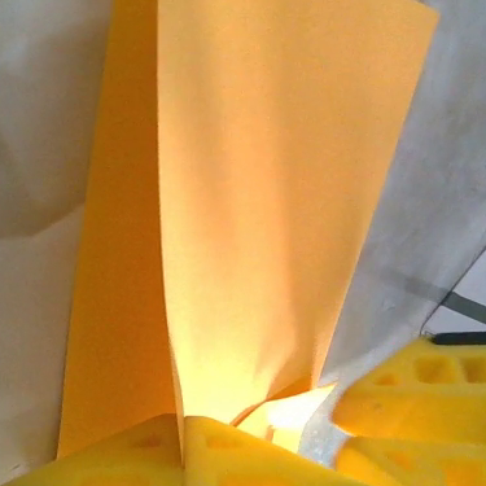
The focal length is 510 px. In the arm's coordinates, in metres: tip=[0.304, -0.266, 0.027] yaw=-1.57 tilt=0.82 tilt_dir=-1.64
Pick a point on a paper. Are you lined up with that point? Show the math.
Paper: at (253, 174)
Where the gripper would land, going straight down: (150, 417)
Error right in the image ~ 0.031 m
Error up in the image ~ 0.041 m
Image right, in the arm's axes = (cos(yaw), sin(yaw)) = (cos(-1.57), sin(-1.57)) = (0.001, -1.000)
Image up, in the arm's axes = (-sin(yaw), cos(yaw)) = (1.000, 0.001)
Move = error right * image right + error up * image up = 0.031 * (0.001, -1.000) + 0.041 * (1.000, 0.001) = (0.041, -0.031) m
Target = tip + move = (0.304, -0.266) + (0.041, -0.031) = (0.345, -0.297) m
Length of the move = sqrt(0.041**2 + (-0.031)**2) = 0.051 m
Lined up (within 0.02 m)? 0.051 >= 0.02, so no
